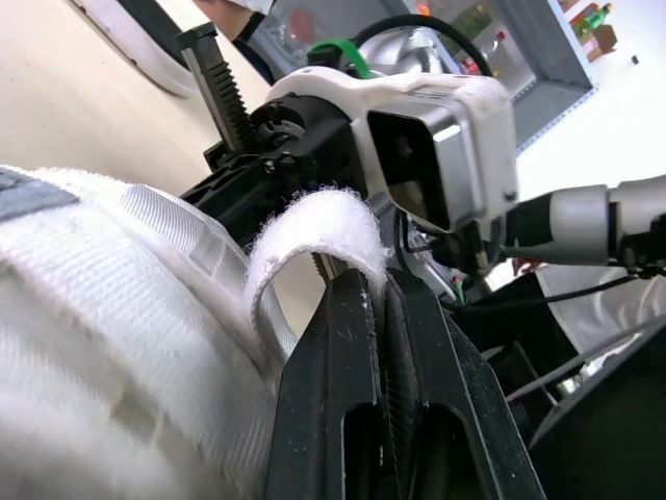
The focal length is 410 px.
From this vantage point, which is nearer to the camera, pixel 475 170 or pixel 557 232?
pixel 475 170

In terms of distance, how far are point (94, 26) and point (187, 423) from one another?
33.4 centimetres

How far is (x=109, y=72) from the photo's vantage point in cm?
27.4

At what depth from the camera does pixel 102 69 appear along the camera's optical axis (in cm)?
26.8

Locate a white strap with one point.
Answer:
[311,224]

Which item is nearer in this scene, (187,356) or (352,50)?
(187,356)

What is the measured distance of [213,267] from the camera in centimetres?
9.0

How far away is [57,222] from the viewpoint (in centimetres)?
6.6

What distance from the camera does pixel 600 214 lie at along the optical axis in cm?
30.6

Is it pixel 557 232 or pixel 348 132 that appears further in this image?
pixel 557 232

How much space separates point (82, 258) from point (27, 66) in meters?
0.21

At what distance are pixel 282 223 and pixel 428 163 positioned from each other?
5.8 cm

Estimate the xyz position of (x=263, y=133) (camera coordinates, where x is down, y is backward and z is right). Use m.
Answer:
(-0.051, -0.179, -0.031)

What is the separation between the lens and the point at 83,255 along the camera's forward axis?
0.07m

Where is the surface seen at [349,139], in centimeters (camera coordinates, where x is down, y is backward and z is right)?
(-4.4, -16.0, 0.6)

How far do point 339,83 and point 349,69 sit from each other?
3.2 cm

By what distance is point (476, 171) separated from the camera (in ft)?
0.41

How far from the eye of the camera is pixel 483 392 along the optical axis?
0.06 m
